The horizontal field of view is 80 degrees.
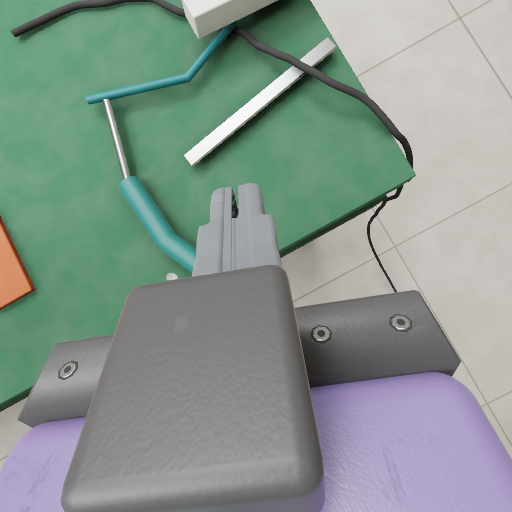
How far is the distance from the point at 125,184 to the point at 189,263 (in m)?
0.121

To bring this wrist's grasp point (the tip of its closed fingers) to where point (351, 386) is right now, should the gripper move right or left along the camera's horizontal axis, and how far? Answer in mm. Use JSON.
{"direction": "right", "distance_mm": 27}

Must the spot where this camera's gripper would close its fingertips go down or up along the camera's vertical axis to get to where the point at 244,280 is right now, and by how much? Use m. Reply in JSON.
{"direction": "down", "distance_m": 0.029}

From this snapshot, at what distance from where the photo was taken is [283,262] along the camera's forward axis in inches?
42.39

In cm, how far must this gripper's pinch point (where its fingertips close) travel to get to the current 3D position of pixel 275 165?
22.8

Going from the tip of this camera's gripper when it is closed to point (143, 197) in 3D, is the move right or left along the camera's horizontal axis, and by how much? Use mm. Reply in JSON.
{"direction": "left", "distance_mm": 123}

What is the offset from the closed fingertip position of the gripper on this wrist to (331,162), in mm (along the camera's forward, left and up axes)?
(204, -98, 88)

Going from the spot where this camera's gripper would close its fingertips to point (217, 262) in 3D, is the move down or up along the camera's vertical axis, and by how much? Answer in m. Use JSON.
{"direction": "down", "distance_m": 0.027}

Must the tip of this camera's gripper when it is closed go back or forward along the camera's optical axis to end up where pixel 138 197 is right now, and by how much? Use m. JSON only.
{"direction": "forward", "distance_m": 0.194}

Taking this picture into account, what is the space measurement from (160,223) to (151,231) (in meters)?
0.014

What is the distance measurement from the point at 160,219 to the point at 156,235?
0.020 m

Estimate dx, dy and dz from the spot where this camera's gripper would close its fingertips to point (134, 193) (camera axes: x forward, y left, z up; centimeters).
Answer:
(19.4, 13.3, 4.8)

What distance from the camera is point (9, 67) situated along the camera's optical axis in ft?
1.303

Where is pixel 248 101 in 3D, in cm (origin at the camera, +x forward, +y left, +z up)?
(35.6, 0.9, 18.2)

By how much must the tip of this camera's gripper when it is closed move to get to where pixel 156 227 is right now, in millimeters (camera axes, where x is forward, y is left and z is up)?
(190, 106, 8)

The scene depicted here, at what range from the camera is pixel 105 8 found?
0.391 m

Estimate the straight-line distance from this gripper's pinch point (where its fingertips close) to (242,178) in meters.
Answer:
0.223

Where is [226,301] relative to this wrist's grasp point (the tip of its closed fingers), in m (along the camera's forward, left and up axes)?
(-0.105, -0.003, -0.032)

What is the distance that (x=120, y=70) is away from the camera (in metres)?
0.385

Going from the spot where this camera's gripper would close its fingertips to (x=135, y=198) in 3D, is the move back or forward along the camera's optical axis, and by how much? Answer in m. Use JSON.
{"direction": "forward", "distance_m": 0.193}
